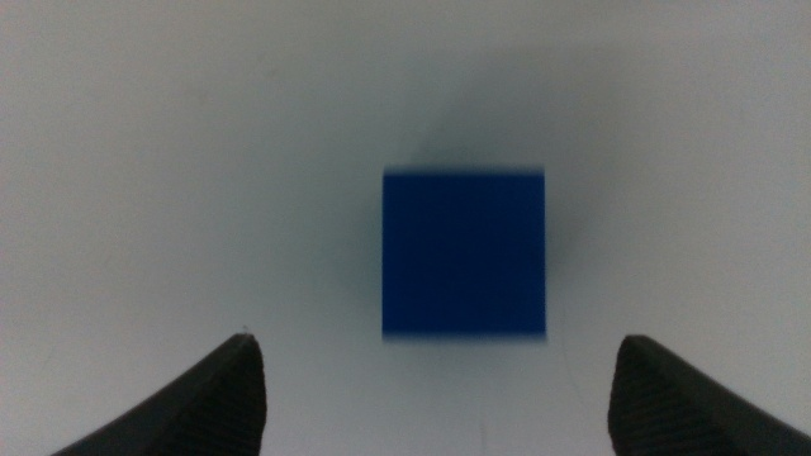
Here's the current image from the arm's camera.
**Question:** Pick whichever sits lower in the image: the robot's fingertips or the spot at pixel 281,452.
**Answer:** the spot at pixel 281,452

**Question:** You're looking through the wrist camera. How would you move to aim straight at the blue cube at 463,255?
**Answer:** 10 millimeters right, 3 millimeters up

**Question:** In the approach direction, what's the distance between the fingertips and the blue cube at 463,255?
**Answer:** 58 millimeters

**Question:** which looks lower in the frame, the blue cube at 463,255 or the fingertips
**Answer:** the fingertips

